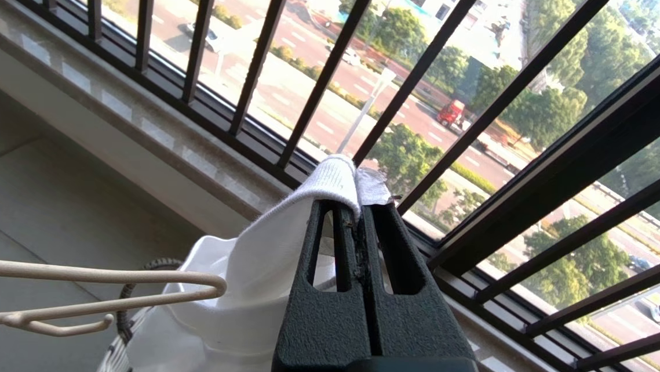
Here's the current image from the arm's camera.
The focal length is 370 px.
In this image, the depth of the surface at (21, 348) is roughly 71.4 centimetres.
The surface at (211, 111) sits 83.8 centimetres from the camera.
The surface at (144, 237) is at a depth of 94.7 centimetres.
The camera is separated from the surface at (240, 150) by 82.8 centimetres.
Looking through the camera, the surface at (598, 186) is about 60.6 centimetres away.
